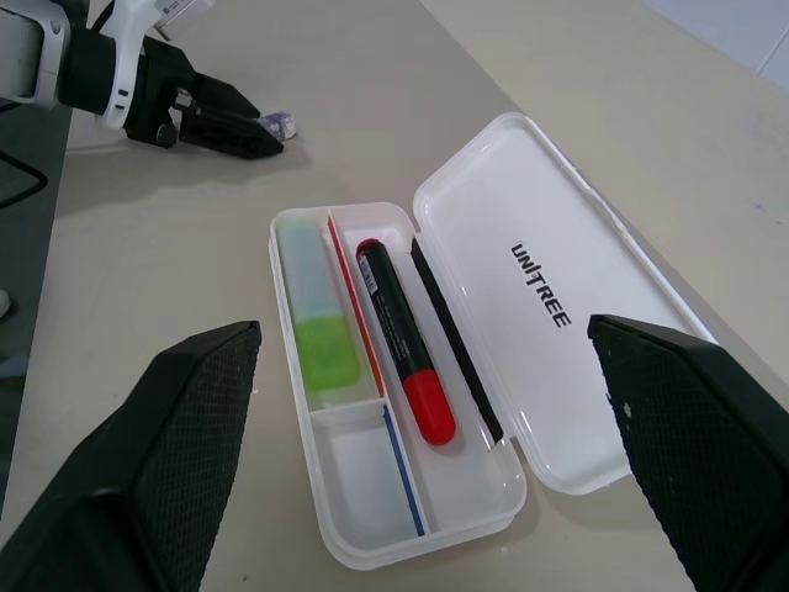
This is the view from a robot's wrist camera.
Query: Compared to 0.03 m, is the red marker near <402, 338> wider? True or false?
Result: false
